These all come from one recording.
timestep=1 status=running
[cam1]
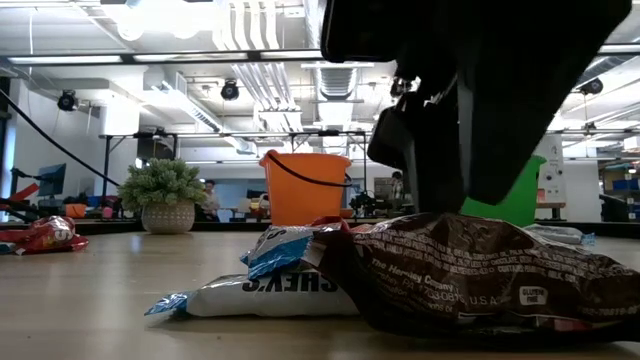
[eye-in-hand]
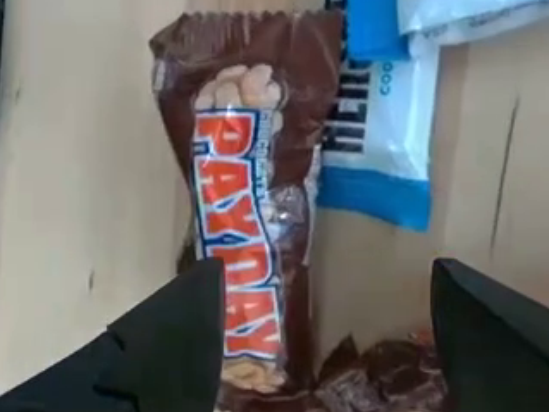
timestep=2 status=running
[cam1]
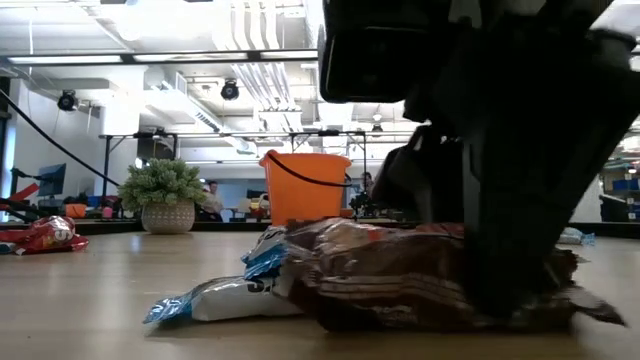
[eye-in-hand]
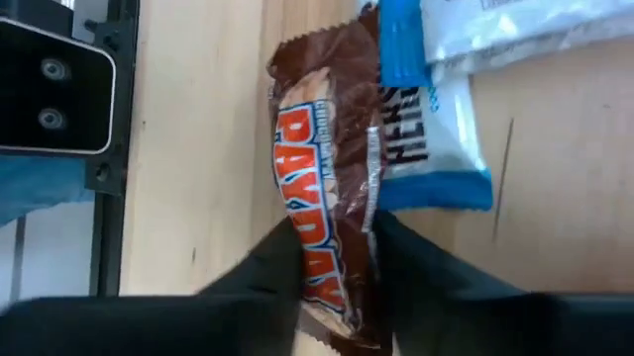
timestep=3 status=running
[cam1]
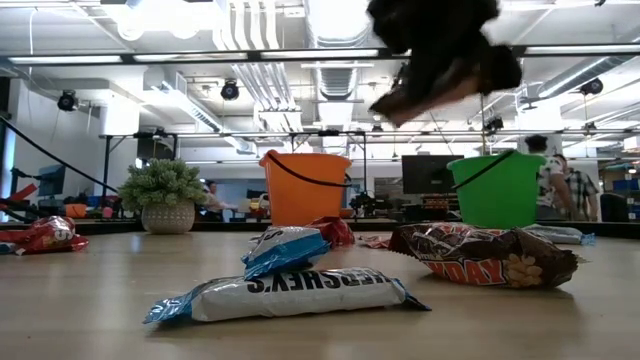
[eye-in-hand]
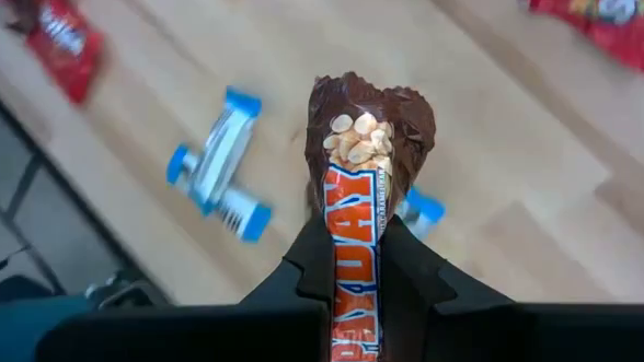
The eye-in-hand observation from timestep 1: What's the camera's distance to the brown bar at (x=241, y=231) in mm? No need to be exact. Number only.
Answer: 121
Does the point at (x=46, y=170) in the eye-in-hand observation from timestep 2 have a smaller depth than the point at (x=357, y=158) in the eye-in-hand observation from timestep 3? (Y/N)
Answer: N
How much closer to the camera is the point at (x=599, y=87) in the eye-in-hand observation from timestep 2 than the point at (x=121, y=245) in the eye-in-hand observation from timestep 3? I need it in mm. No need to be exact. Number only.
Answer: 257
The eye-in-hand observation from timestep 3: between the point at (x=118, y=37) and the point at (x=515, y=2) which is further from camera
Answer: point at (x=118, y=37)
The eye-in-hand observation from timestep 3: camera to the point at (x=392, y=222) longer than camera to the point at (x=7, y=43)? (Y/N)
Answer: N
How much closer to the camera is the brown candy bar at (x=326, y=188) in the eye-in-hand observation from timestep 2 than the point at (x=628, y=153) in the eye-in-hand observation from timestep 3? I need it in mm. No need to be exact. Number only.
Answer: 99
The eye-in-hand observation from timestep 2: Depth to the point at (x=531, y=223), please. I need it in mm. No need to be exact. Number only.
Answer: 87
